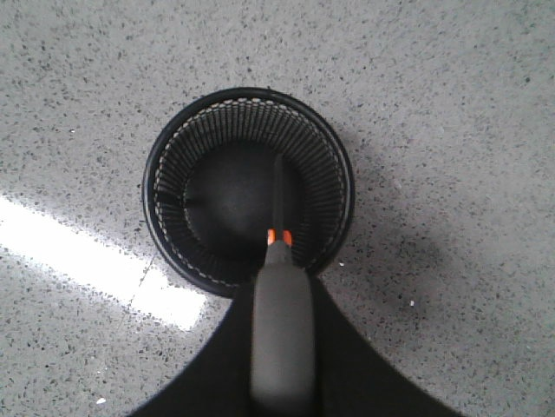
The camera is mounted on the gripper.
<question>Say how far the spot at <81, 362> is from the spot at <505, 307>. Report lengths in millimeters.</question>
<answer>277 mm</answer>
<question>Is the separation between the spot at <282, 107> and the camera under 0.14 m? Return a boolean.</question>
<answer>false</answer>
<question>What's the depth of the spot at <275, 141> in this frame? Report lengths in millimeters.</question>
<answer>246 mm</answer>
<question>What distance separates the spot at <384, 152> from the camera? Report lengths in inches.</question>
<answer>11.6 in</answer>
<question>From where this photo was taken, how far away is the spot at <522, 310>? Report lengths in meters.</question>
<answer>0.295 m</answer>
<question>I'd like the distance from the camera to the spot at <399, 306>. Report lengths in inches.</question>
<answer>11.2 in</answer>
